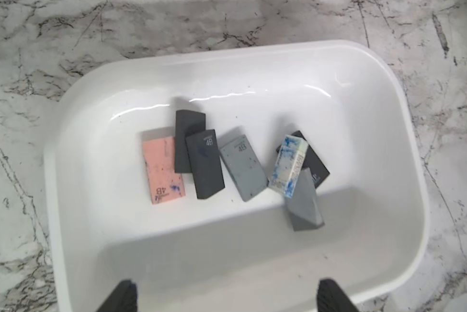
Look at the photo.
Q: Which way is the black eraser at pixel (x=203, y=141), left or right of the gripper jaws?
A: Left.
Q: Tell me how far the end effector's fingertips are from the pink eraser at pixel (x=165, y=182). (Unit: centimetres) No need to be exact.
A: 14 centimeters.
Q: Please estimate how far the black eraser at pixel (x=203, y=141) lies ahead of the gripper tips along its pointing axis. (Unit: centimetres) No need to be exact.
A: 14 centimeters.
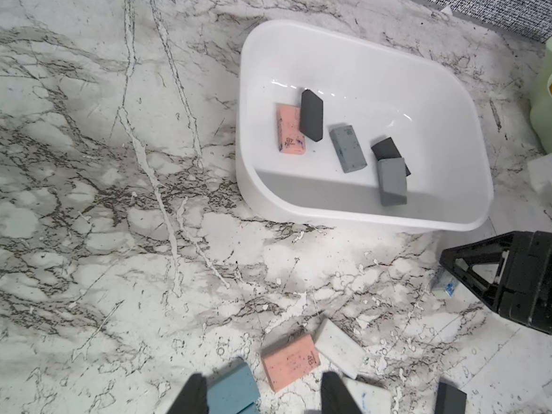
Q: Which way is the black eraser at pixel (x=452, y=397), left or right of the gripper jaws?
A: Right.
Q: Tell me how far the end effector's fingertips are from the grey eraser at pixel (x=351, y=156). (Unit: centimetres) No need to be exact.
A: 26 centimeters.
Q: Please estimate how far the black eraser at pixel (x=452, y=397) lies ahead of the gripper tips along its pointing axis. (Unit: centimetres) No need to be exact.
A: 12 centimeters.
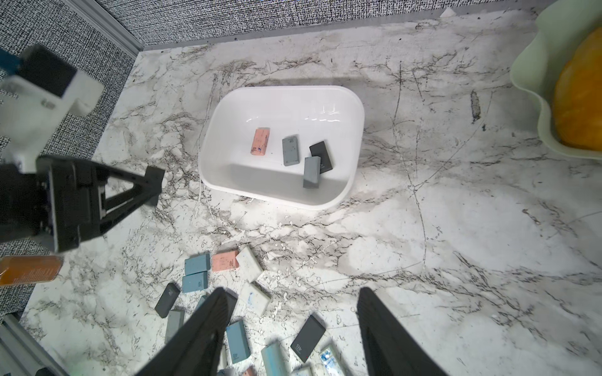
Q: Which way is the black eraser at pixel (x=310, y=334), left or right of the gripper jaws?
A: Right.
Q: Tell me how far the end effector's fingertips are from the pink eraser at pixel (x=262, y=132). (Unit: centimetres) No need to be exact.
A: 33 centimeters.
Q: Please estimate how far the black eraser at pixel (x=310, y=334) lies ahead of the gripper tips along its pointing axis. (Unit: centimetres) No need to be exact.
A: 10 centimeters.
